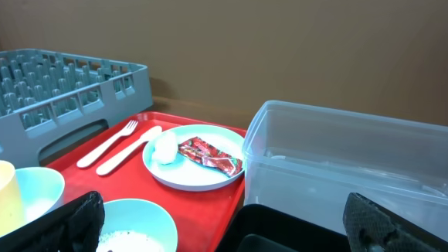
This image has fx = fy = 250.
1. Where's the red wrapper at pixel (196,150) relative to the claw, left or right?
left
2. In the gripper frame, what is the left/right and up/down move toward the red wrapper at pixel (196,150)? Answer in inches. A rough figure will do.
left: 2 inches and down: 7 inches
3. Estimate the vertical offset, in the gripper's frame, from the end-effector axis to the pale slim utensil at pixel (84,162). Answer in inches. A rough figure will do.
down: 7 inches
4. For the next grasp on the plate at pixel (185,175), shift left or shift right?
left
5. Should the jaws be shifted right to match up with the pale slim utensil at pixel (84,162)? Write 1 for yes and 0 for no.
0
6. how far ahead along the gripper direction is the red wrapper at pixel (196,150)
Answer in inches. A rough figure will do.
12 inches
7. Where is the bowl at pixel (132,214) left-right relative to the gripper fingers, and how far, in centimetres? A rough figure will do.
left: 10 centimetres
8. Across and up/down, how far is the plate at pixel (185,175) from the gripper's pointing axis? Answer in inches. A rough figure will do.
left: 2 inches and down: 7 inches
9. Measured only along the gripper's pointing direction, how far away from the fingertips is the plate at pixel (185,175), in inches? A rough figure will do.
10 inches
